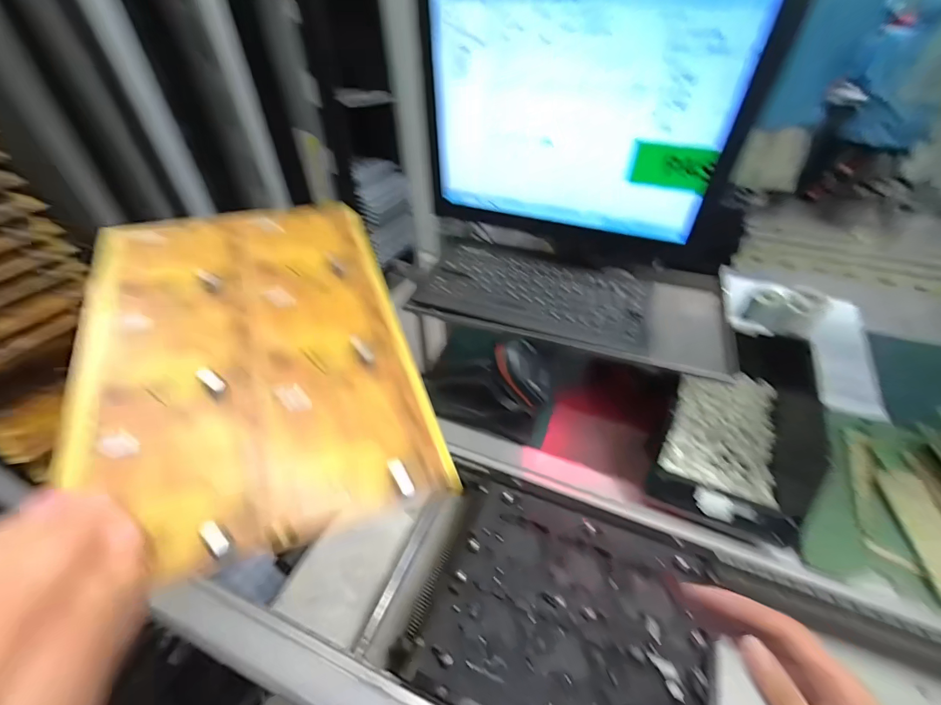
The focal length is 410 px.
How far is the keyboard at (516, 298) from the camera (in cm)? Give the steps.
Edge pixels: (418, 284), (649, 328)
True size ≈ 31.9 cm
Size in pixels = √((649 - 418)² + (328 - 284)²) = 235 px
Depth = focal length × true size / size in pixels = 410 × 31.9 / 235 = 55.7 cm
